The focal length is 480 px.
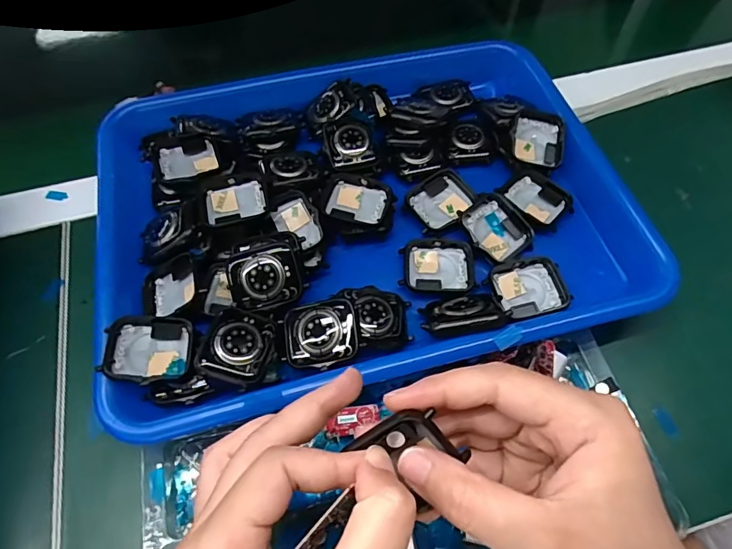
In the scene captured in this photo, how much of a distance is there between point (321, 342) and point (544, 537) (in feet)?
0.45

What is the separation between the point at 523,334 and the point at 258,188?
0.597 ft

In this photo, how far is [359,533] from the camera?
5.92 inches

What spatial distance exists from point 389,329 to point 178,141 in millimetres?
192

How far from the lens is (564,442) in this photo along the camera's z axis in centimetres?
17.0

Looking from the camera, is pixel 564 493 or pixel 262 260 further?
pixel 262 260

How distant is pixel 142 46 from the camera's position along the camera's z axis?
3.447ft

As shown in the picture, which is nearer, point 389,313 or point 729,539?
point 389,313

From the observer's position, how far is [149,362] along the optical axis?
25.4cm

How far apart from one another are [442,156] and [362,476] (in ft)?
0.79

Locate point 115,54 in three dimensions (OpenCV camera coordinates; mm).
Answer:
(-548, -481, 1044)

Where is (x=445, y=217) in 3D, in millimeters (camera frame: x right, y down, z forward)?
(53, -38, 319)

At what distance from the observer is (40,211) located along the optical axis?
1.135 feet

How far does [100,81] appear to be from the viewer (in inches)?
41.10

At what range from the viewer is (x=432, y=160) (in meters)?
0.34

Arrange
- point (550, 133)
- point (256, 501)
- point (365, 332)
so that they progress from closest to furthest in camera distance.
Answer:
point (256, 501)
point (365, 332)
point (550, 133)

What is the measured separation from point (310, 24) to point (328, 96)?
0.84 metres

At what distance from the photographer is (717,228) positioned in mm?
334

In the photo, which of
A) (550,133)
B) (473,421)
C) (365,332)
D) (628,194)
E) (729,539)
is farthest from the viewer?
(729,539)

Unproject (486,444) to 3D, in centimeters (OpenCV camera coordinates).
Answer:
(5.2, 7.4, 20.8)

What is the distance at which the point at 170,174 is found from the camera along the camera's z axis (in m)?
0.31

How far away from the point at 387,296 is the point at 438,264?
0.04 metres
